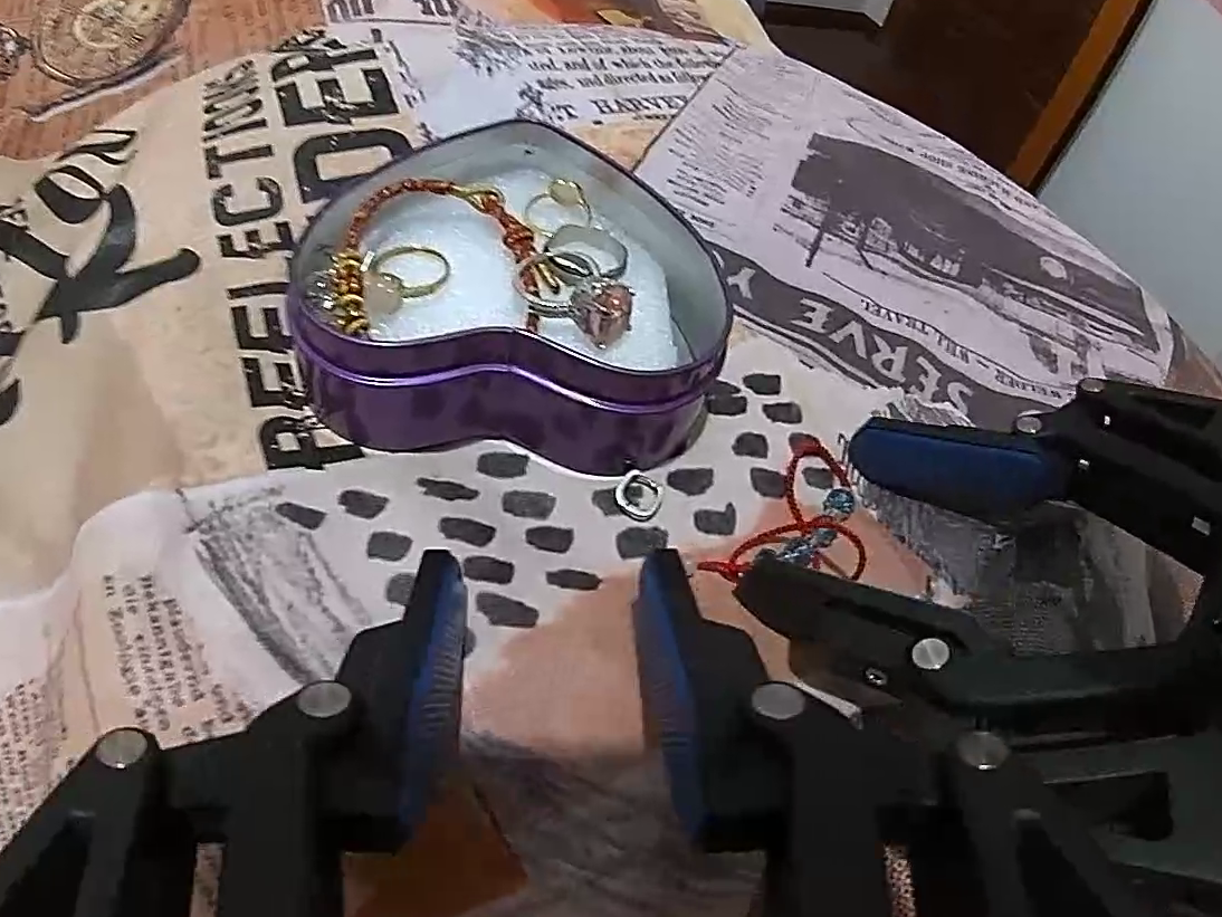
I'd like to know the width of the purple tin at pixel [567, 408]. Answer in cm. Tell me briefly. The purple tin at pixel [567, 408] measures 9.9 centimeters across.
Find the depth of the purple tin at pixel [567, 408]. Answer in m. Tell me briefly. The purple tin at pixel [567, 408] sits 0.143 meters from the camera.
